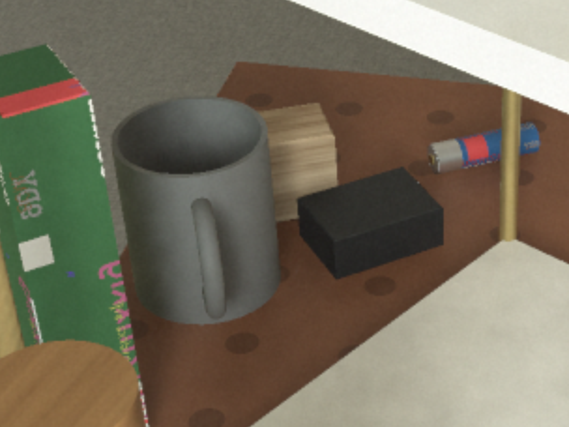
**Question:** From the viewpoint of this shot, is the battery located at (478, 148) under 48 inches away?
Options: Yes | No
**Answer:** Yes

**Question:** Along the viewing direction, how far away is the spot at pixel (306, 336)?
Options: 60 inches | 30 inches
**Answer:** 30 inches

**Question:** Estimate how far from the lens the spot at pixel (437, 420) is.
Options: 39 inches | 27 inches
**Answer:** 27 inches

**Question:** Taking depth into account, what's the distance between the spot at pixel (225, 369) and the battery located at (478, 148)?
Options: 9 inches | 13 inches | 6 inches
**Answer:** 9 inches

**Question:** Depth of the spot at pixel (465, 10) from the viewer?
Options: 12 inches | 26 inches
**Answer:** 12 inches

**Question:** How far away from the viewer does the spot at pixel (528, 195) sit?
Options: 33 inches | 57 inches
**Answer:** 33 inches

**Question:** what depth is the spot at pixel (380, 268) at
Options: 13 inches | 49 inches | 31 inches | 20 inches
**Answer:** 31 inches

